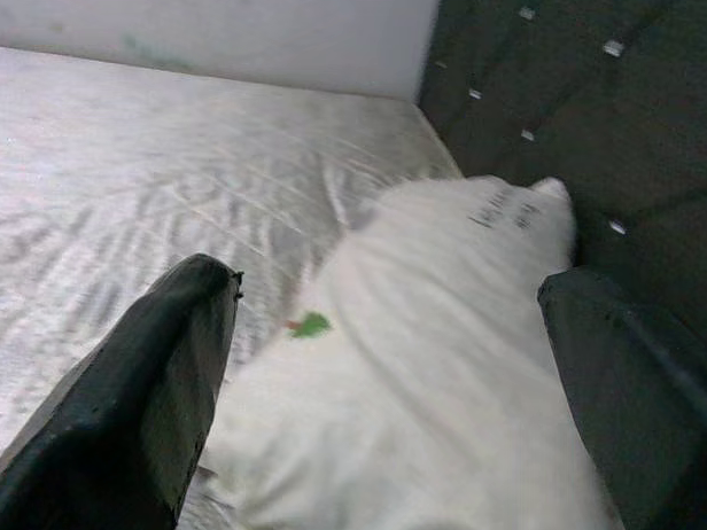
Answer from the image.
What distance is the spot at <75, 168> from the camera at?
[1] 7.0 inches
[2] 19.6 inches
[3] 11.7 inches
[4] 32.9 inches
[4] 32.9 inches
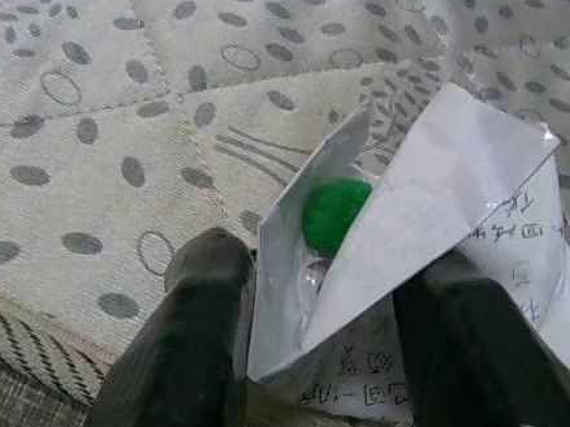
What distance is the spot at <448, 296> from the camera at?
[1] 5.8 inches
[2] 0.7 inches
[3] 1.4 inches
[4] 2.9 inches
[4] 2.9 inches
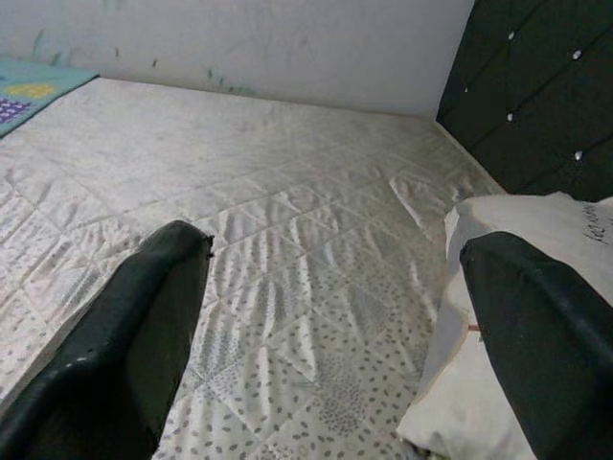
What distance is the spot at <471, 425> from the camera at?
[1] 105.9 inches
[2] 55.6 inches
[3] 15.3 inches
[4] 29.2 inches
[3] 15.3 inches
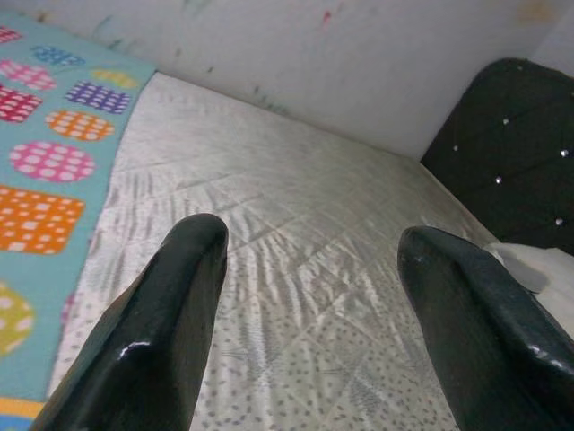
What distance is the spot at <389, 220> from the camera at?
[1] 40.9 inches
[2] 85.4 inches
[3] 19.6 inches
[1] 40.9 inches
